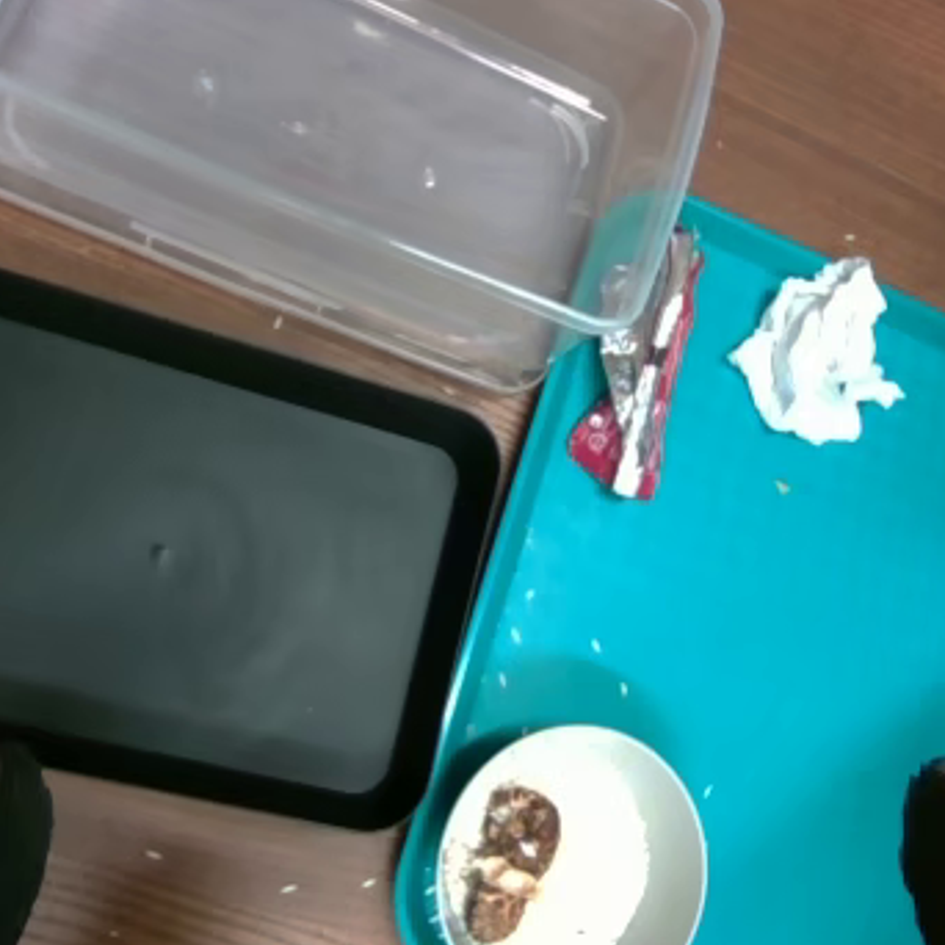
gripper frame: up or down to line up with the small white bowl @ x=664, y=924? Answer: The gripper should go down.
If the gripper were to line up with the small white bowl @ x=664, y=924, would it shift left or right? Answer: I'd say right.
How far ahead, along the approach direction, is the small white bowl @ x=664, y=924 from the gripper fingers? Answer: 19.6cm more.
